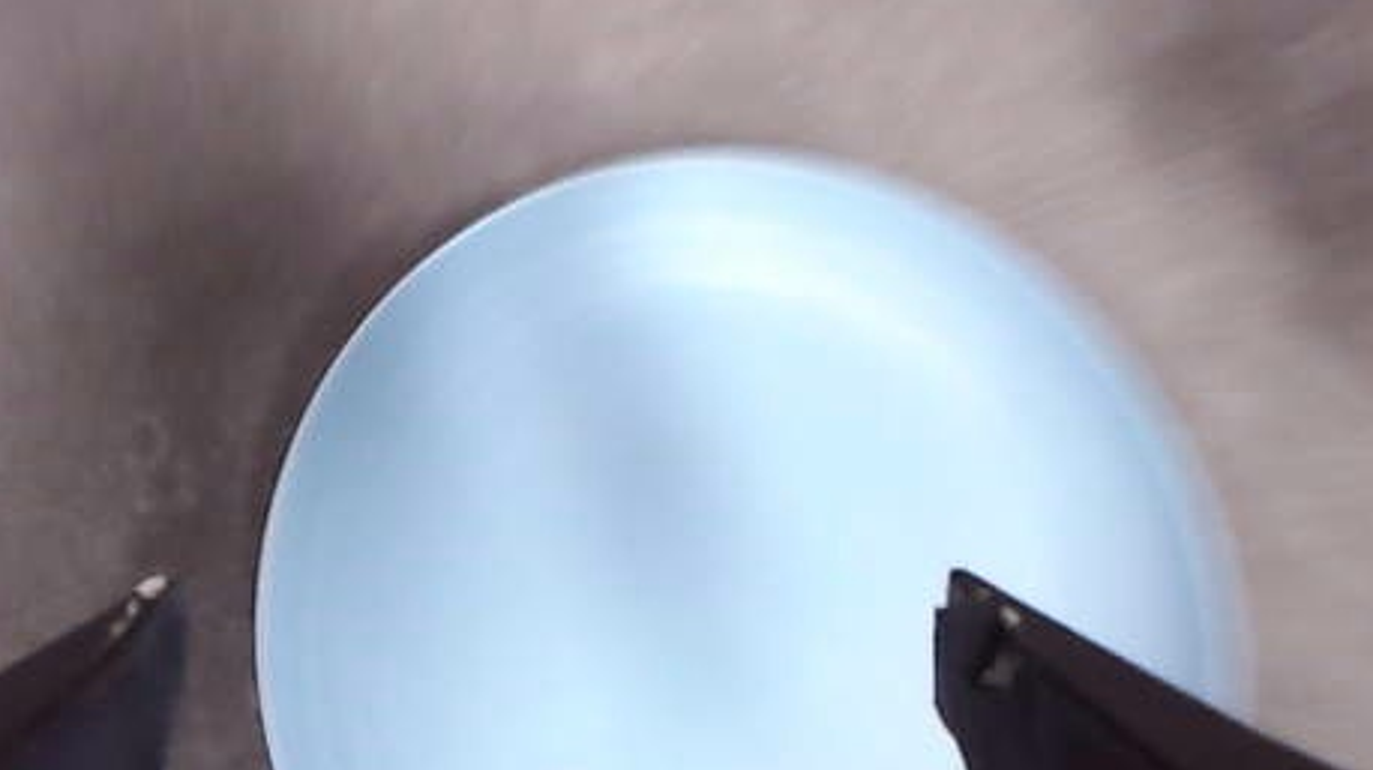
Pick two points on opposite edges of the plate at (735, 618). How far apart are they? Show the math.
True size ≈ 21.3 cm
Opposite edges: (256, 606), (1236, 606)
Size in the image = 1236 - 256 = 980 px
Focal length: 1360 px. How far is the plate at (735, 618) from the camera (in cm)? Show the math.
Distance from the camera = focal length · true size / size in the image = 1360 · 21.3 / 980 = 29.6 cm
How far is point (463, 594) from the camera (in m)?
0.280
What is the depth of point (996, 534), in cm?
29.8
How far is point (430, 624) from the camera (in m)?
0.278
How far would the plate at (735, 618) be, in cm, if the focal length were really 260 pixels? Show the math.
Distance from the camera = focal length · true size / size in the image = 260 · 21.3 / 980 = 5.7 cm
